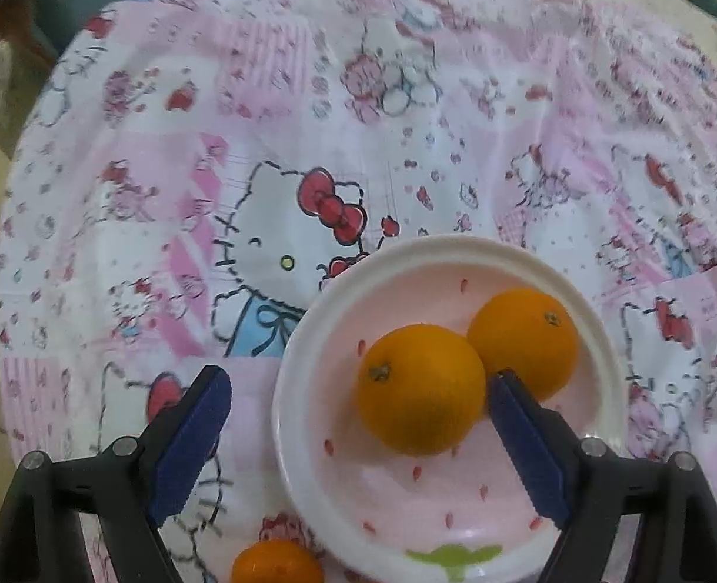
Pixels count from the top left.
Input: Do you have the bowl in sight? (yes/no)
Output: yes
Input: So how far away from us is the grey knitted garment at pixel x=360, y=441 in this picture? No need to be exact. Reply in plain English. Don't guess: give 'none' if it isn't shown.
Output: none
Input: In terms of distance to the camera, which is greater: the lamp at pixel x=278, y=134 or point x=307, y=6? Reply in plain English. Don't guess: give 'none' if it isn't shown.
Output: none
